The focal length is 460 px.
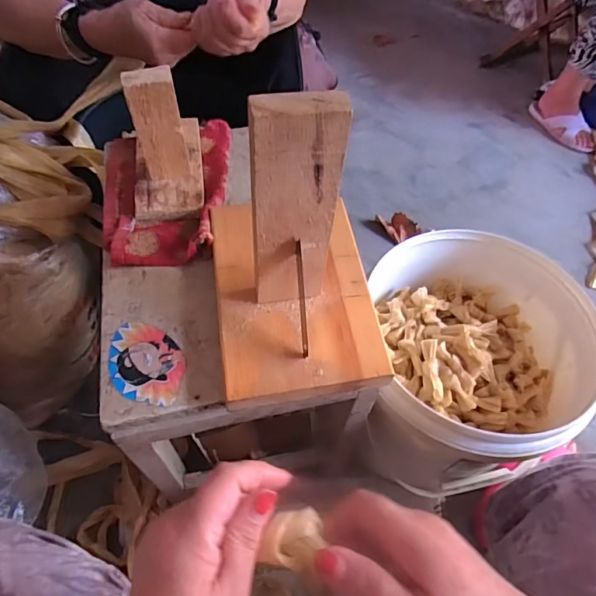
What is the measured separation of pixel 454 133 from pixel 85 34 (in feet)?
3.317

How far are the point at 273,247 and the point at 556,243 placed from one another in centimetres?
95.2

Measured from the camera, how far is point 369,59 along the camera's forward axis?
1.470 meters

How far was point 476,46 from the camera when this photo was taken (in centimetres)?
149.8

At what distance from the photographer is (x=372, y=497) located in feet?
0.913

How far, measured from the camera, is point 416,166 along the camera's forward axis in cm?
117.1

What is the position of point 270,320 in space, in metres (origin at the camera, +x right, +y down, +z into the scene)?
(-0.024, 0.019, 0.398)

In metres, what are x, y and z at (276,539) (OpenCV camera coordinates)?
(-0.012, 0.136, 0.257)

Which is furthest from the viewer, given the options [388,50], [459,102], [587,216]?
[388,50]

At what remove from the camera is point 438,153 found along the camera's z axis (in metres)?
1.216

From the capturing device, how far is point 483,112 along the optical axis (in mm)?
1333

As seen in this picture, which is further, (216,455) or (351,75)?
(351,75)

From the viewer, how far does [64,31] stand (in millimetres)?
549

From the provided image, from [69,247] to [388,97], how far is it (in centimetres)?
103.0

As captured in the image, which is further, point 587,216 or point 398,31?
point 398,31

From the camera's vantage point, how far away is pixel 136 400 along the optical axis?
379mm

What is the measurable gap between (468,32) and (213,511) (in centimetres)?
179.1

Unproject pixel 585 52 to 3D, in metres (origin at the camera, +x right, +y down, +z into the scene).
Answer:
(0.685, -0.585, 1.088)

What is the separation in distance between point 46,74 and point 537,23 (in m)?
1.333

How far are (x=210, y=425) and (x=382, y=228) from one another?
0.750 metres

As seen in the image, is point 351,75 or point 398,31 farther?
point 398,31

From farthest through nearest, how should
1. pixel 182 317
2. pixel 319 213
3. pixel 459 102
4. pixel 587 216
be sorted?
1. pixel 459 102
2. pixel 587 216
3. pixel 182 317
4. pixel 319 213

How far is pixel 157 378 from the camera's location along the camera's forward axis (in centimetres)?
39.1
